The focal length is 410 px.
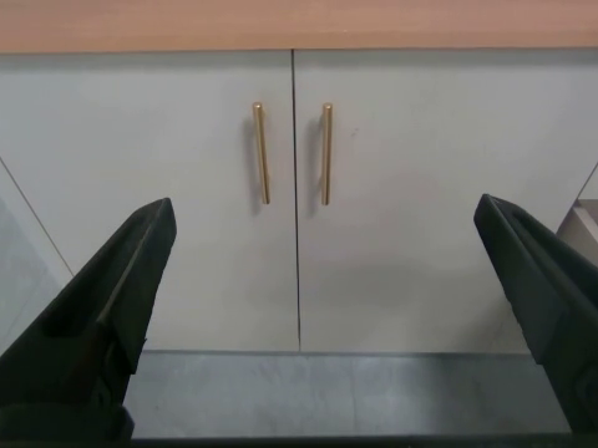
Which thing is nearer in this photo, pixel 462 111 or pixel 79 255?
pixel 462 111

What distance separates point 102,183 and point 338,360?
2.323 ft

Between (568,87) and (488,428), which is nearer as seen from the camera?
(568,87)

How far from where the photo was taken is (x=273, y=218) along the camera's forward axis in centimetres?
61.8

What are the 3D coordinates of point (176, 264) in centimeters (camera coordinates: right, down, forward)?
(-20.6, 6.8, 68.7)

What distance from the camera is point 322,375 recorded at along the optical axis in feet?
3.260

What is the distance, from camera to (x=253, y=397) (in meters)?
0.955

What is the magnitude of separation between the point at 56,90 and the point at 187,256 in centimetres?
30.9

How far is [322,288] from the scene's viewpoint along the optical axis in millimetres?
744

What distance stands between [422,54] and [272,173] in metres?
0.236

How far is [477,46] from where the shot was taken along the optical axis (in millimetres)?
423

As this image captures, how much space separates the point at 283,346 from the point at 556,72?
0.697 metres

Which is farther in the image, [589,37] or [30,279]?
[30,279]

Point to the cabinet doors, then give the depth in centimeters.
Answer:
(304, 187), 57.6 centimeters

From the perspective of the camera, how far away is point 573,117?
0.499 m

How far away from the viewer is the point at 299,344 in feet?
2.915

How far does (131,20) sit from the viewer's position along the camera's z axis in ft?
1.455

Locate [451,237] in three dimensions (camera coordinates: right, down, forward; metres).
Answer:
(0.242, 0.021, 0.652)
